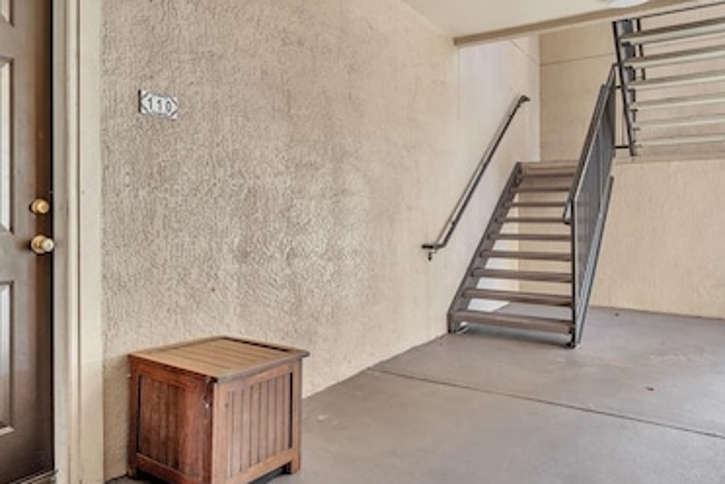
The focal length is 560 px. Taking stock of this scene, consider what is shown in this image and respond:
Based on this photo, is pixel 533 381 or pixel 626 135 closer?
pixel 533 381

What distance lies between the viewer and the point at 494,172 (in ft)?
19.5

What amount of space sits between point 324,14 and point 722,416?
299 cm

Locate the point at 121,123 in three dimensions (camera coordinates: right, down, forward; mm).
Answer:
(-923, -451, 2035)

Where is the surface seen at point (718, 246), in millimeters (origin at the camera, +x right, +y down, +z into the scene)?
(3372, 30, 5914)

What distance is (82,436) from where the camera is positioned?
6.47 feet

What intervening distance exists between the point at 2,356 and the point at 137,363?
462 mm

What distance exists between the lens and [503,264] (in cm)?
676

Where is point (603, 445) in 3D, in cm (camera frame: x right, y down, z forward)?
(104, 89, 268)

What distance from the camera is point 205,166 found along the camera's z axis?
7.94ft

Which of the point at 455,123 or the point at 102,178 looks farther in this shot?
the point at 455,123

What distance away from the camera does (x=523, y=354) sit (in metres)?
4.33

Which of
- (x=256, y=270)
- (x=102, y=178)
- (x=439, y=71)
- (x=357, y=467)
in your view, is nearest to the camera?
(x=102, y=178)

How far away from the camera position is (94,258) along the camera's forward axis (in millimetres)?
1951

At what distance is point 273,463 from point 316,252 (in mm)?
1319

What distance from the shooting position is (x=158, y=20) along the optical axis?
2.19m

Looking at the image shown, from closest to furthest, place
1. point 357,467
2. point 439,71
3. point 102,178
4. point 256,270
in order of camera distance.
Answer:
point 102,178, point 357,467, point 256,270, point 439,71

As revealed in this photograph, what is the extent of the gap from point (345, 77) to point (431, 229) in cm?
162

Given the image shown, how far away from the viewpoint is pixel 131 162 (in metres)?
2.08

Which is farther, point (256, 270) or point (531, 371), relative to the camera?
point (531, 371)

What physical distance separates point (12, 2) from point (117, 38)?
367 mm

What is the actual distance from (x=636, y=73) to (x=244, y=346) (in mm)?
4925

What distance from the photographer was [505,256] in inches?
212
